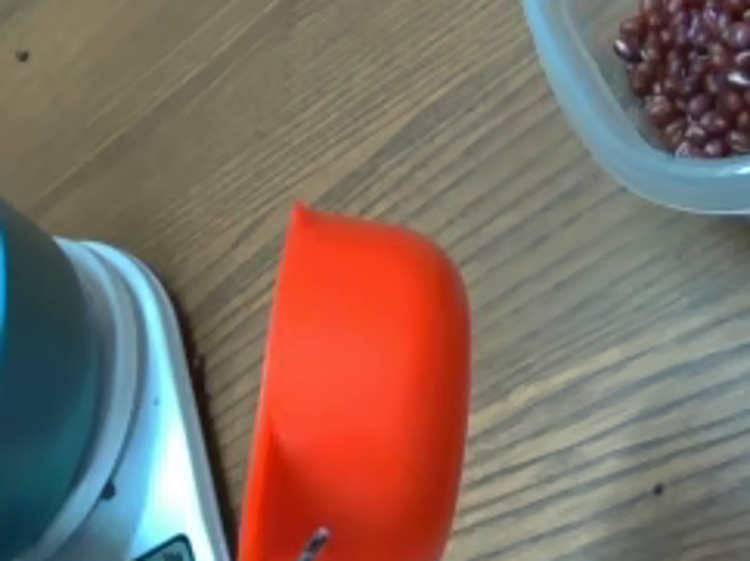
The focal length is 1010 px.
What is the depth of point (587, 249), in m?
0.318
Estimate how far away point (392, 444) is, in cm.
12.4
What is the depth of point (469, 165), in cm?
35.8
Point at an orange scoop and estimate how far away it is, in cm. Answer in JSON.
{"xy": [364, 401], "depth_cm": 12.6}
